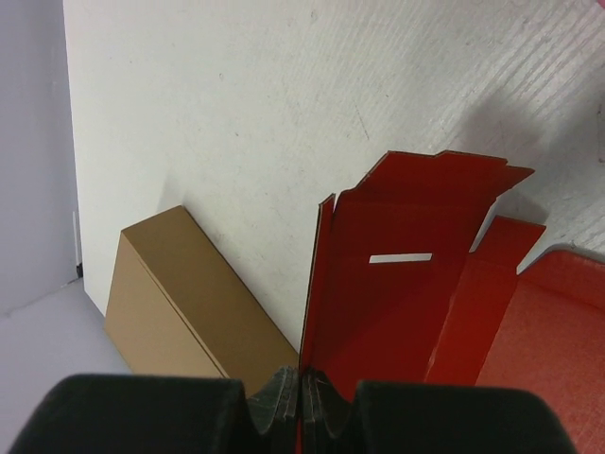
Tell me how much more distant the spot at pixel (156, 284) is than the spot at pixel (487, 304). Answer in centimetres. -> About 12.8 cm
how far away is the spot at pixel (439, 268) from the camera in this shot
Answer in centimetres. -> About 15.9 cm
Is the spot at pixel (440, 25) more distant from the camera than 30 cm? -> Nope
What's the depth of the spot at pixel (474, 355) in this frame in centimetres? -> About 17.7 cm
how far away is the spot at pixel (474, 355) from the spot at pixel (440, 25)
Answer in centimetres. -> About 14.9 cm
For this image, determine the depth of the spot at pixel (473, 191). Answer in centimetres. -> About 14.2 cm
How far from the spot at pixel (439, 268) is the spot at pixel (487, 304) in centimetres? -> About 3.1 cm
